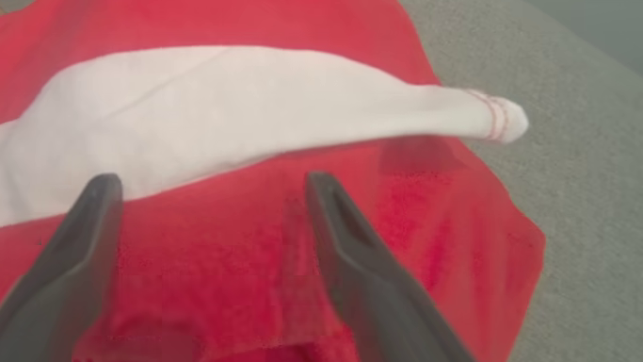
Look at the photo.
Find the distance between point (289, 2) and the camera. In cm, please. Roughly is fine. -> Around 13 cm.
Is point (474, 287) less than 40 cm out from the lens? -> Yes.
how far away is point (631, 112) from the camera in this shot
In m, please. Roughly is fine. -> Around 0.32 m.
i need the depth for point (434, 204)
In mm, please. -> Around 164 mm.
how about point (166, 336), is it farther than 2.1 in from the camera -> Yes.
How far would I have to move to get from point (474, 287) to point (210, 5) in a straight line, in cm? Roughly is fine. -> Around 13 cm.
